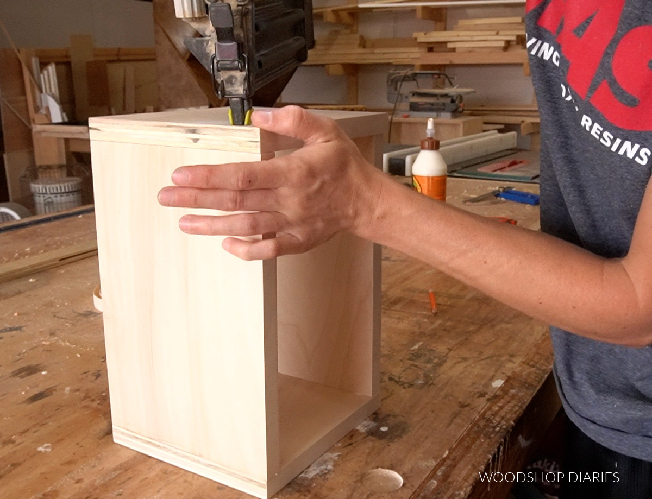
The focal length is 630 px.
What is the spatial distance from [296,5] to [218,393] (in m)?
0.72

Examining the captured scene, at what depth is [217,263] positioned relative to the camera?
2.31 feet

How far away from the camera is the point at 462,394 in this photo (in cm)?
93

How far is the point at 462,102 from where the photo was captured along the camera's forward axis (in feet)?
12.5

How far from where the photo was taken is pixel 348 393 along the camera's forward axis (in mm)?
926

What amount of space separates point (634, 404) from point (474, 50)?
3.57m

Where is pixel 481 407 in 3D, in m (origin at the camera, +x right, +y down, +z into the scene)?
(0.22, 0.22, 0.89)

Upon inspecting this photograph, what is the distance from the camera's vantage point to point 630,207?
0.72 metres

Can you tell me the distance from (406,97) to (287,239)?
3.59 metres

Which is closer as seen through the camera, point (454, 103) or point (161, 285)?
point (161, 285)

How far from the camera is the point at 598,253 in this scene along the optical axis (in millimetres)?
781

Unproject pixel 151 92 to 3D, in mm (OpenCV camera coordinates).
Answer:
(-1197, -1076, 4328)

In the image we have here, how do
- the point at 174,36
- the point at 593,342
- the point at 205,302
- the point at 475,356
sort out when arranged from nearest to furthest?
the point at 205,302, the point at 593,342, the point at 475,356, the point at 174,36

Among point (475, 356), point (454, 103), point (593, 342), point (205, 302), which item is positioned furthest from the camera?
point (454, 103)

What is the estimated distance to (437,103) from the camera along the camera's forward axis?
360 cm

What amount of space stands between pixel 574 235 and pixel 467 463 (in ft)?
1.13

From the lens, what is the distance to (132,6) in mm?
4629

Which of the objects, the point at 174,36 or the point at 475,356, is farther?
the point at 174,36

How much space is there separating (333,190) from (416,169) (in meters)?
1.13

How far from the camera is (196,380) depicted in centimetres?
76

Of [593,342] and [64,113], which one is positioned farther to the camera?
[64,113]

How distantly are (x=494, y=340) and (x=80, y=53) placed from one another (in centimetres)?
373

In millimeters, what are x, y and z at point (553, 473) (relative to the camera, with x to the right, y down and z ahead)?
(446, 439, 1238)
